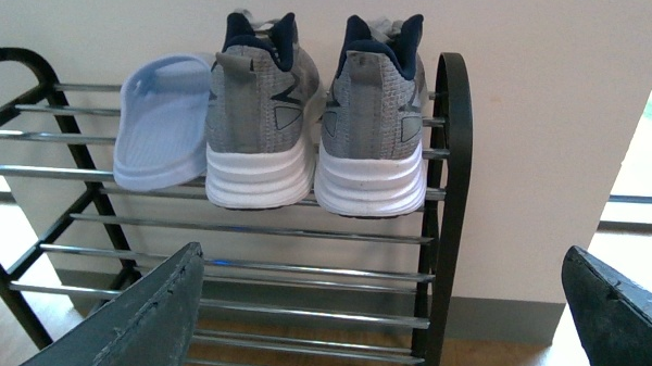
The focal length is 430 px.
Right now, the grey knit sneaker at [371, 176] is 20.4cm from the gripper tips.
